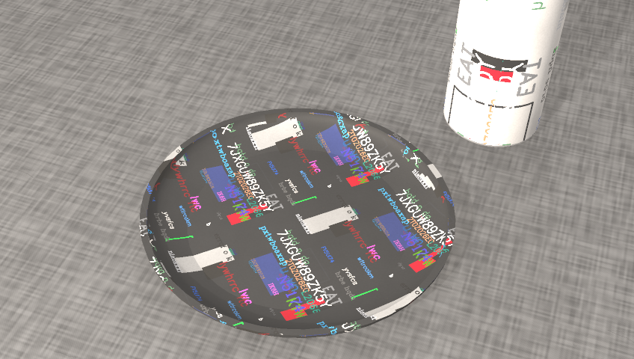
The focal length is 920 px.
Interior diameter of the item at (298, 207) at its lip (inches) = 5.7
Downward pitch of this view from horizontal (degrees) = 44
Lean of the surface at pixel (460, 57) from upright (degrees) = 0
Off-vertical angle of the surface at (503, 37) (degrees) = 0
